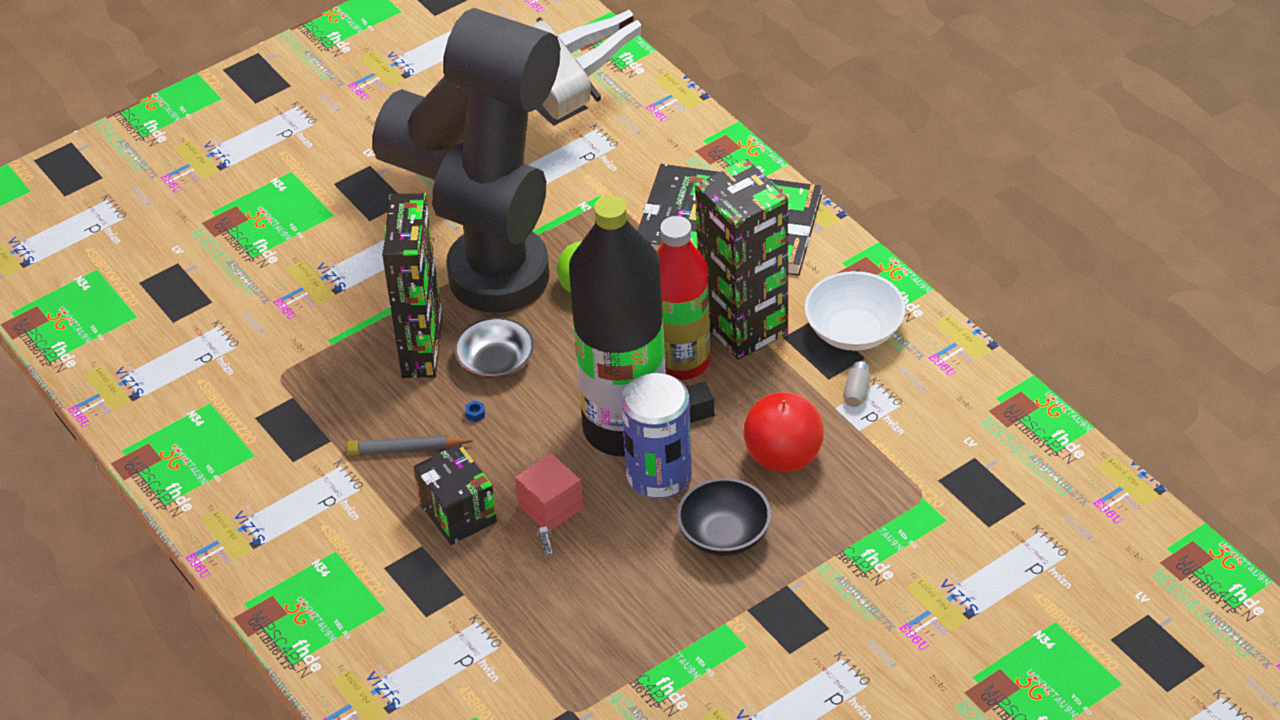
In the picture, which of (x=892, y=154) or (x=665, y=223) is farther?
(x=892, y=154)

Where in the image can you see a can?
[657,435]

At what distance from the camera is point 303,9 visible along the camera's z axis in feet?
13.907

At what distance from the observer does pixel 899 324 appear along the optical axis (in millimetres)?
2715

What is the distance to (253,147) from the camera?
9.818ft

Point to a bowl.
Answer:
(854, 310)

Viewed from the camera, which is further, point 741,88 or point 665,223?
point 741,88

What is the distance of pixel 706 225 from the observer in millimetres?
2653

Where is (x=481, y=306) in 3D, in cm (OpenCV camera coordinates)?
(-16.9, -5.7, 279.0)

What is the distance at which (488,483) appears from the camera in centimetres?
256.0

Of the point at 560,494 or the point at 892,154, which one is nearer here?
the point at 560,494

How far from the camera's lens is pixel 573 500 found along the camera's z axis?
259.0 centimetres

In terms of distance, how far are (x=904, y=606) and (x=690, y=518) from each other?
23.0 cm

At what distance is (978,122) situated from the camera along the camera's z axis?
3.992 m

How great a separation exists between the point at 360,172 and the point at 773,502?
0.671 metres

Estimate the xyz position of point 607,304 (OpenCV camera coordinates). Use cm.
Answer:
(-3.1, -5.3, 249.1)

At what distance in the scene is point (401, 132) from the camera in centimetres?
282.8

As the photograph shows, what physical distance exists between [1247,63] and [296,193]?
1760 mm

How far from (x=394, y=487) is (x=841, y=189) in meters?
1.431
